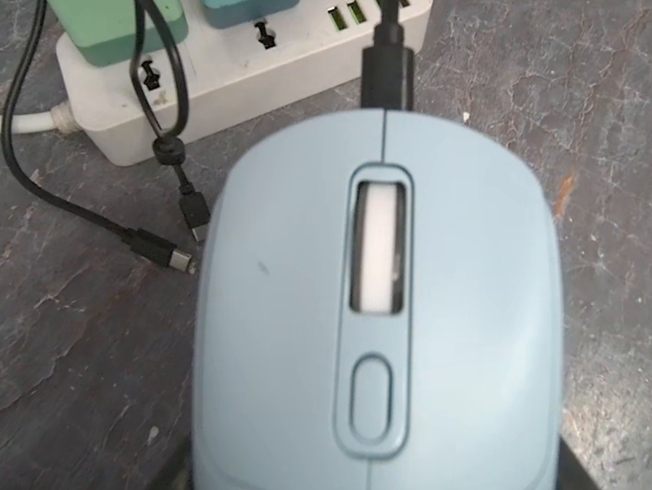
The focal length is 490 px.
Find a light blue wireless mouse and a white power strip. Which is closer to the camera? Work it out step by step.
Light blue wireless mouse: at (379, 350), depth ≈ 6.9 cm
White power strip: at (243, 78), depth ≈ 19.8 cm
Comparison: 6.9 < 19.8
Closer to the camera: light blue wireless mouse
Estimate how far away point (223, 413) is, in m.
0.072
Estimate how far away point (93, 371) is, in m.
0.183
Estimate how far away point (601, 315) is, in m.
0.206
